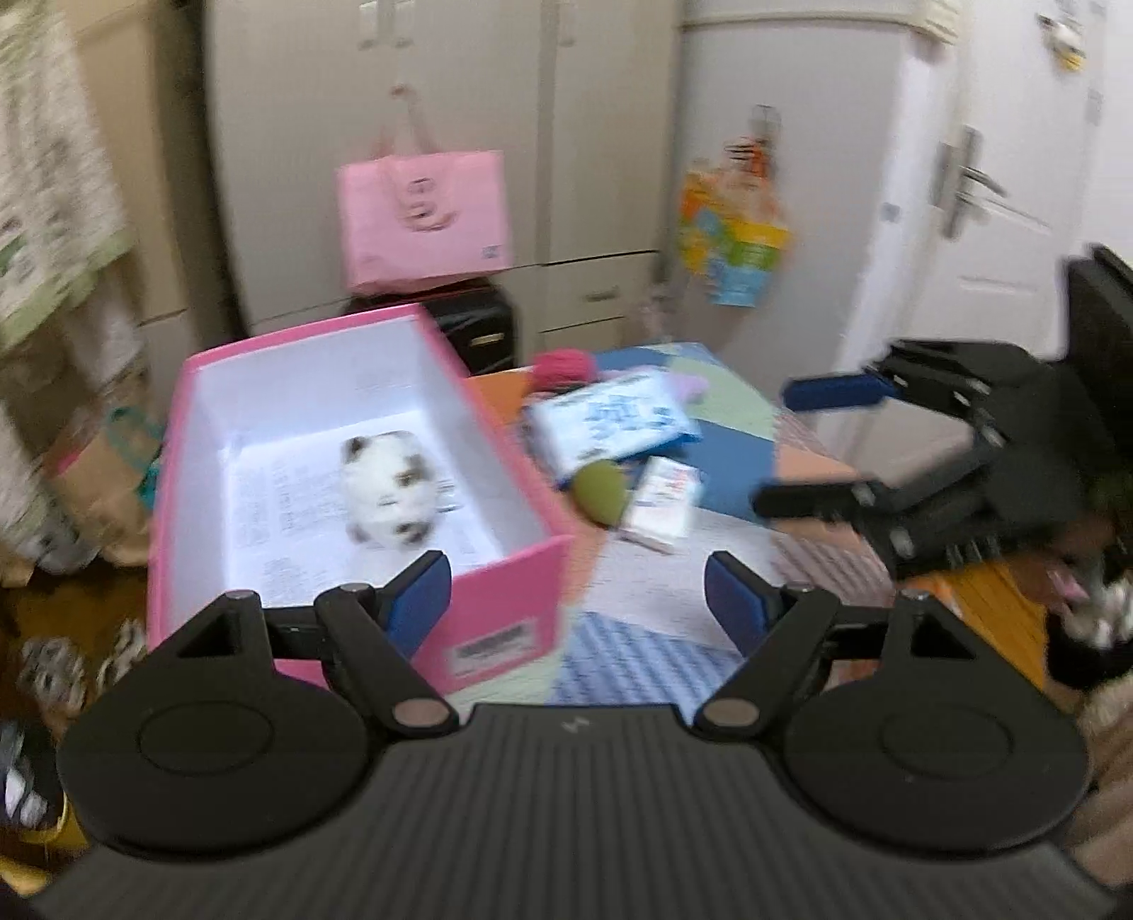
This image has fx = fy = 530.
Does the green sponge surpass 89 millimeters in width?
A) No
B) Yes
A
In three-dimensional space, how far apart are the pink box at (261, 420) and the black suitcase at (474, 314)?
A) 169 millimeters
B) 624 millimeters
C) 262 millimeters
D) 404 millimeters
B
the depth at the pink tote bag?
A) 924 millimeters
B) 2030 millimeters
A
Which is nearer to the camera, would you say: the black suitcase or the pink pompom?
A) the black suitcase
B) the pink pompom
B
